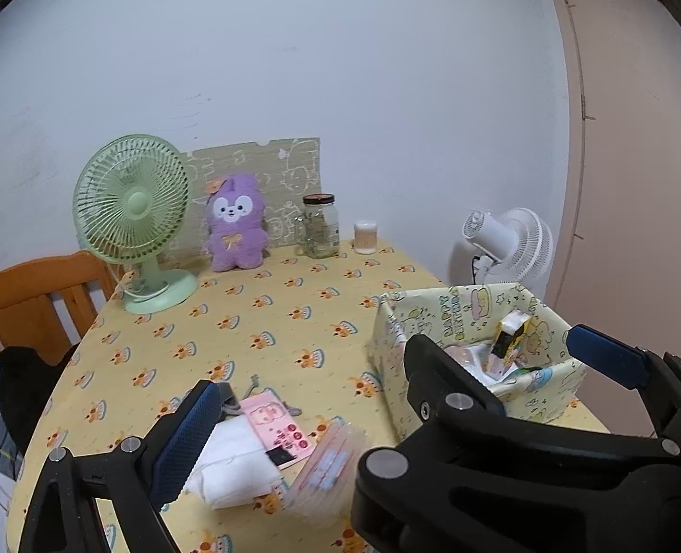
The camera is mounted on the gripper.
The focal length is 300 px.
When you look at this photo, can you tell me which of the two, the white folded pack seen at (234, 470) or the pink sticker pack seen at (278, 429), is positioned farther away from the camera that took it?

The pink sticker pack.

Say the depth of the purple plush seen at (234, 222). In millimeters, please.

606 millimeters.

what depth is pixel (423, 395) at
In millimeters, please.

77 millimeters.

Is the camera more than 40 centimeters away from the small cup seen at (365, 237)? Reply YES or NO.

YES.

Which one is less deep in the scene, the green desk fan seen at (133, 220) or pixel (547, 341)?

Pixel (547, 341).

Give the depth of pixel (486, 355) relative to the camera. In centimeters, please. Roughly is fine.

34 centimeters.

